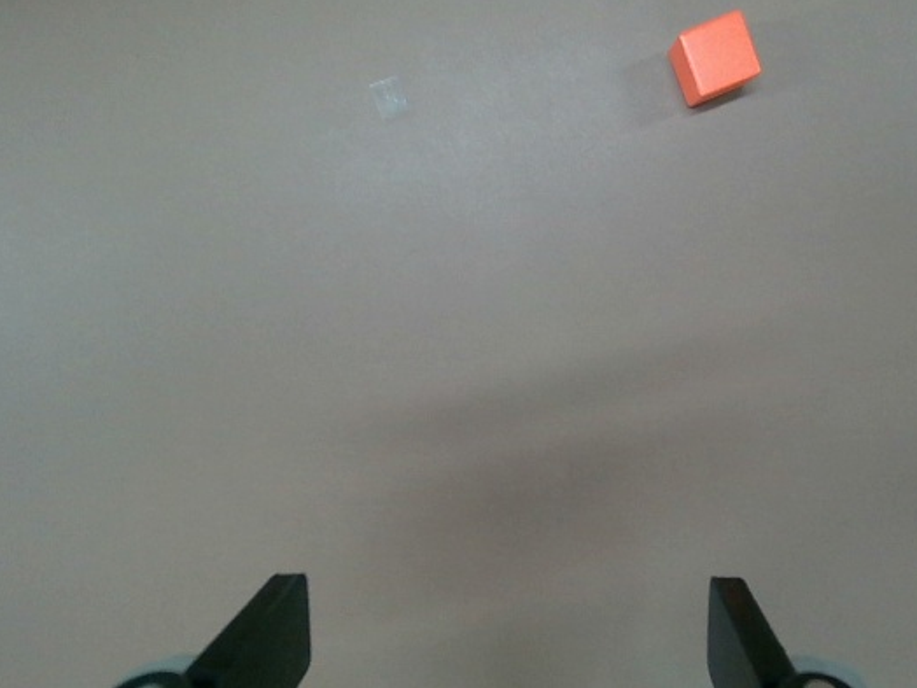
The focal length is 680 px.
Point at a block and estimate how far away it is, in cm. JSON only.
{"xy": [714, 58], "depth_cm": 51.0}
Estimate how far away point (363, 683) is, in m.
0.633
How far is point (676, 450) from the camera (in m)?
0.604
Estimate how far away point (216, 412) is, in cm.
59.1
